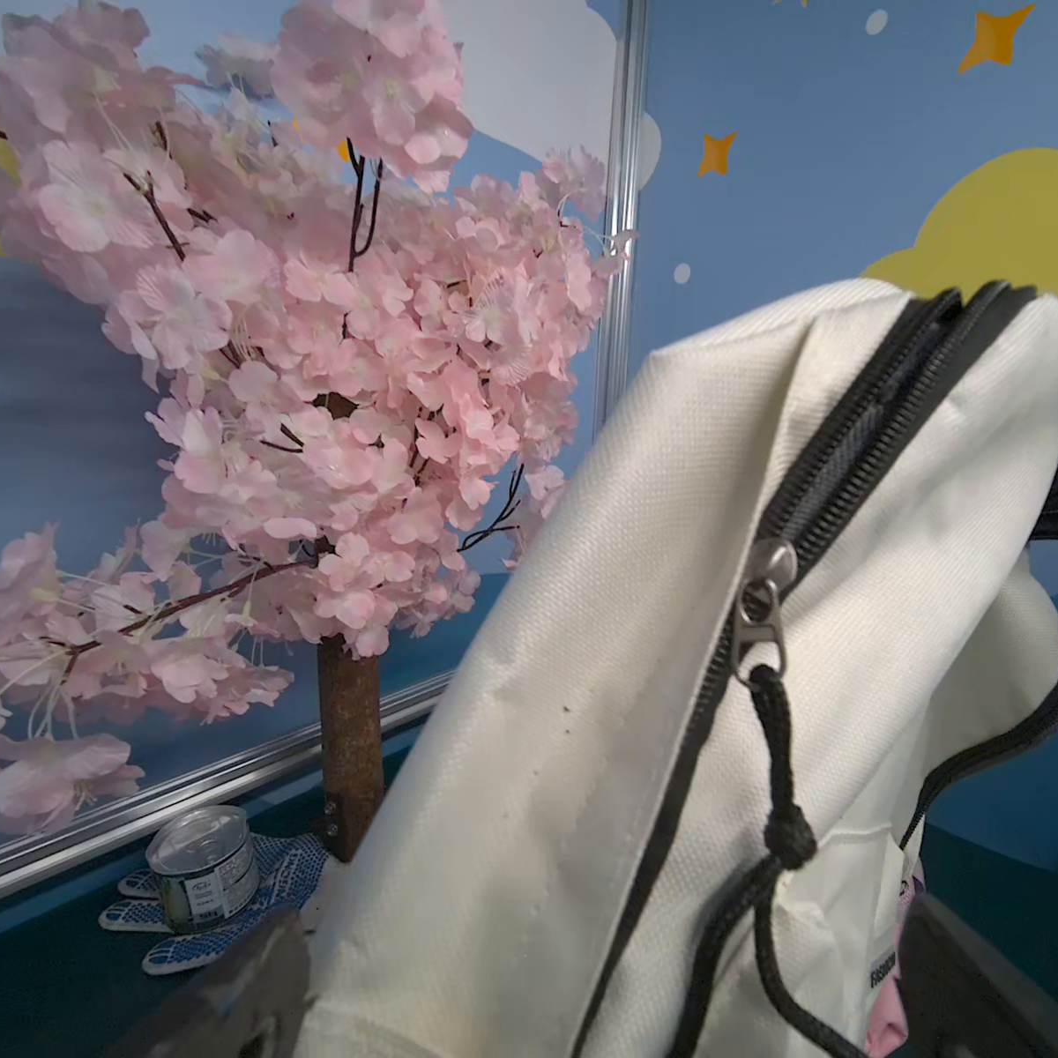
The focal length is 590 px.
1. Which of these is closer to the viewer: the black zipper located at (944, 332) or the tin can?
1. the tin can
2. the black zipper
2. the black zipper
